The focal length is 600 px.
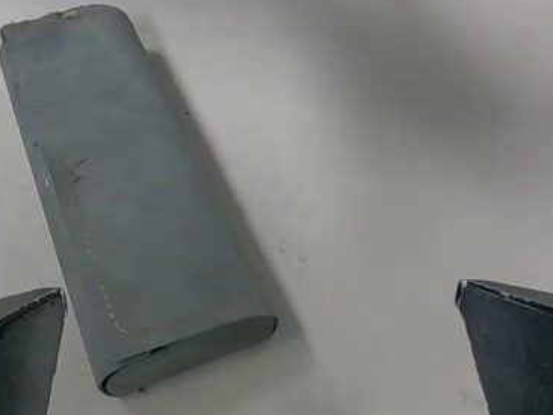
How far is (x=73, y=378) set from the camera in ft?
0.573

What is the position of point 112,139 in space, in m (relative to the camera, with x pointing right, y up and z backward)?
(-0.057, 0.023, -0.203)

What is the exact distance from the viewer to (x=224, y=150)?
0.228m

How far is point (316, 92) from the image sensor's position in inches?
9.77

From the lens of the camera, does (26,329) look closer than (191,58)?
Yes

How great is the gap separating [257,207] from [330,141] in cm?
4.3

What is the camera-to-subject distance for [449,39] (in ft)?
0.881

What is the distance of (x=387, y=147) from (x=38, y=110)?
0.424 feet

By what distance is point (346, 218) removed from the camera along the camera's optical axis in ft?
0.712

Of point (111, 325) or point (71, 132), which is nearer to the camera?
point (111, 325)

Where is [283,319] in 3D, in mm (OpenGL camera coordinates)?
(2, -36, -192)

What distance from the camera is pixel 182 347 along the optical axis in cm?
16.6

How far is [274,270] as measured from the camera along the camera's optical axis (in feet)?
0.655

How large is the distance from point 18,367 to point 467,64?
0.755 feet

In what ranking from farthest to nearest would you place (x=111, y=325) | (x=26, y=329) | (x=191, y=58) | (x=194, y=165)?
(x=191, y=58)
(x=194, y=165)
(x=111, y=325)
(x=26, y=329)

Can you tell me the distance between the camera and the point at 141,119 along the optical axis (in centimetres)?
21.0

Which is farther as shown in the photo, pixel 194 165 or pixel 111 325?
pixel 194 165

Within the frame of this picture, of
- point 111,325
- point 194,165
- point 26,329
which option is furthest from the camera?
point 194,165

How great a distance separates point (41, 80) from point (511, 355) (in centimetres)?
18.6

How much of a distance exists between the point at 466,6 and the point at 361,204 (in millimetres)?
118

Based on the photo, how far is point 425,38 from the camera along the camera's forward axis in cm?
26.7

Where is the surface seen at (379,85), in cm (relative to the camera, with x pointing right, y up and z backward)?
(4.1, 4.9, -25.2)

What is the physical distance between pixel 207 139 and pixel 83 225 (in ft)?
0.219
